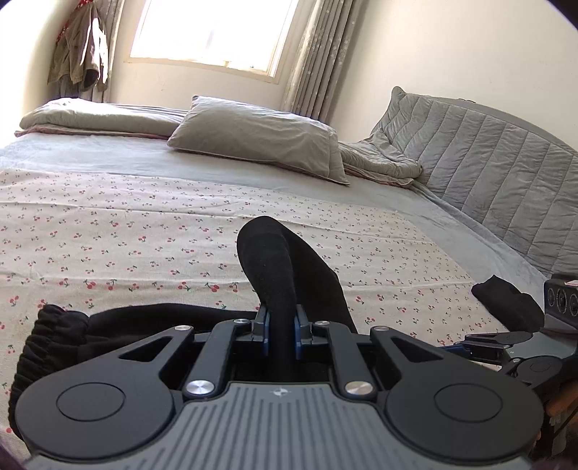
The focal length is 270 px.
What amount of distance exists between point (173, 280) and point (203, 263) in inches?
2.34

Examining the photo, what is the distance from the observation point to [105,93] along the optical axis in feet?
5.462

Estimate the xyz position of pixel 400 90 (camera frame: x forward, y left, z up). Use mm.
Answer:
(1528, -842, 1097)

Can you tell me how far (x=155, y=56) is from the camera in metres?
1.745

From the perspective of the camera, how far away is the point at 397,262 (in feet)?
1.790

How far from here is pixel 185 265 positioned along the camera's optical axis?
1.147 ft

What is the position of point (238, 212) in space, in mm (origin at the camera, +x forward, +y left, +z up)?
(527, 83, 68)

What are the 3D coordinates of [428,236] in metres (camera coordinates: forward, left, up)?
(0.761, -0.468, 0.031)

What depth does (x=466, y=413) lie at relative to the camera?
0.043m

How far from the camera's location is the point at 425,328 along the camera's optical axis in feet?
1.185

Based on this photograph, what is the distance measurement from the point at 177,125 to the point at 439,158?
1326mm

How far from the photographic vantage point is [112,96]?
5.778ft

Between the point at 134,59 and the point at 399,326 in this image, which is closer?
the point at 399,326

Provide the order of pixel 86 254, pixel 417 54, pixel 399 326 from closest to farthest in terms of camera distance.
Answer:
1. pixel 86 254
2. pixel 399 326
3. pixel 417 54

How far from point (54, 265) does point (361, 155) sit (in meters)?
1.347

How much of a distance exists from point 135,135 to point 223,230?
0.767 meters

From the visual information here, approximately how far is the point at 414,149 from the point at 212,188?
132.5 cm

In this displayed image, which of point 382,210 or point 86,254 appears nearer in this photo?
point 86,254

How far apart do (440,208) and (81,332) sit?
1.391 meters

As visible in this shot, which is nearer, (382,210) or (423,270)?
(423,270)

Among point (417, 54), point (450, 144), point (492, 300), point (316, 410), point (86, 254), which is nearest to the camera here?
point (316, 410)

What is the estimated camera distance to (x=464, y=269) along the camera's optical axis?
62.8 cm

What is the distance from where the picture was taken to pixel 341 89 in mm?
2317
